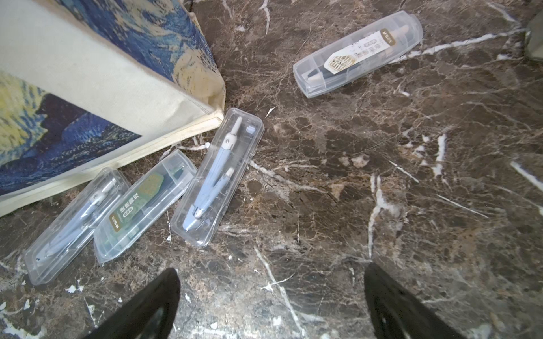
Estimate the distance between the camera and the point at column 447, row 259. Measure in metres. 0.159
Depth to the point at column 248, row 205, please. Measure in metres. 0.202
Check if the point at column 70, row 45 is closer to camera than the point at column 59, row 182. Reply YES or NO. YES
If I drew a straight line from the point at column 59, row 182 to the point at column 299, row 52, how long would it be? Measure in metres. 0.311
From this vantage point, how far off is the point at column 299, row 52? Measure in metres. 0.233
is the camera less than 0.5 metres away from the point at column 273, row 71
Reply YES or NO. YES
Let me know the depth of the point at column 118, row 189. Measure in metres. 0.222
